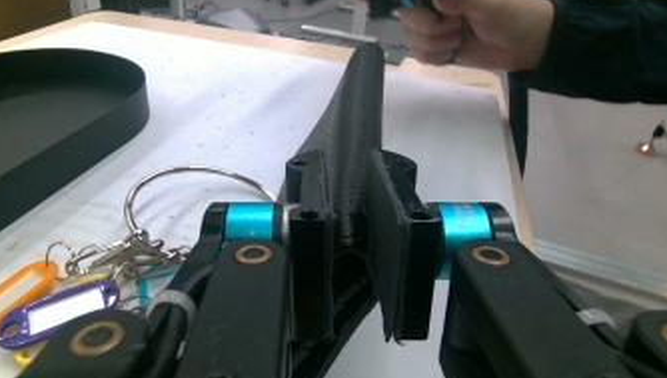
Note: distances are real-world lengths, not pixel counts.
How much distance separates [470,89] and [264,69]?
215 millimetres

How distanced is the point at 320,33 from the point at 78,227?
2.616m

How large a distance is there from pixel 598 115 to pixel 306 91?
80.47 inches

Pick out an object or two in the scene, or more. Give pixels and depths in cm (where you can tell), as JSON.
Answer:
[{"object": "tray", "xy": [8, 135], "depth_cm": 29.9}, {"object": "case", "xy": [356, 113]}]

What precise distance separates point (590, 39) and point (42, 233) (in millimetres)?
404

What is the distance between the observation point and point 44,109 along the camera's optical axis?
335mm

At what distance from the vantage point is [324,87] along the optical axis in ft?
1.387

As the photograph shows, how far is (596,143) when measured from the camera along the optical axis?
1796 millimetres

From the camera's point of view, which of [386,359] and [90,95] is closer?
[386,359]

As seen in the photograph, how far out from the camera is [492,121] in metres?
0.396

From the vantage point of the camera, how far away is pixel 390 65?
21.67 inches

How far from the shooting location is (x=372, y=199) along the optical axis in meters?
0.103

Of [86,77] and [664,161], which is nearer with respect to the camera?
[86,77]

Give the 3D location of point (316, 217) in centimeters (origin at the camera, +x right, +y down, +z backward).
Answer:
(-0.3, 0.5, -8.2)

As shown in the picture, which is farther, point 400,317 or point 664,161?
point 664,161

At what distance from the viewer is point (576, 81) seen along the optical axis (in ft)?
1.206

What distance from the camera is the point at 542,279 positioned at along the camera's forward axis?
2.69 inches

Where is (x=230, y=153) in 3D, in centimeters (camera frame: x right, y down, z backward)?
(-7.5, -2.6, -31.0)
